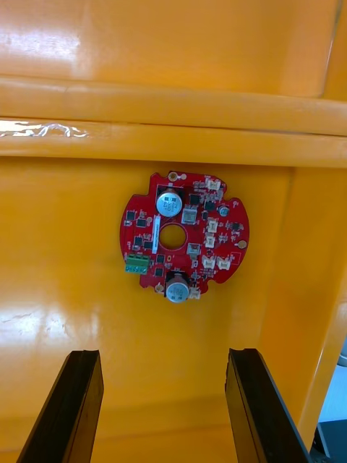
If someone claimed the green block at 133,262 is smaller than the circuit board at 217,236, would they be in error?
no

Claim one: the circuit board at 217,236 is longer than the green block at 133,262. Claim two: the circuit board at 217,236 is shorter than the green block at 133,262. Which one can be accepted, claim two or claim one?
claim one

